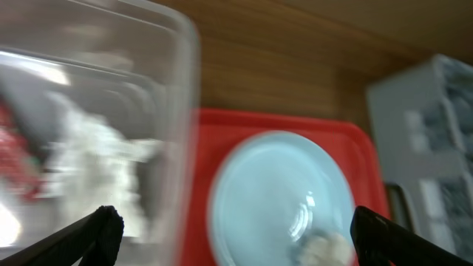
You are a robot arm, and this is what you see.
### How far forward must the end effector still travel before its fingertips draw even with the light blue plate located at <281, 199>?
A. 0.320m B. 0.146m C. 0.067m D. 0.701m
B

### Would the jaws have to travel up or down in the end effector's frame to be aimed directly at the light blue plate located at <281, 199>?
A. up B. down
B

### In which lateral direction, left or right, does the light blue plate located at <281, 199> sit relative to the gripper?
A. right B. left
A

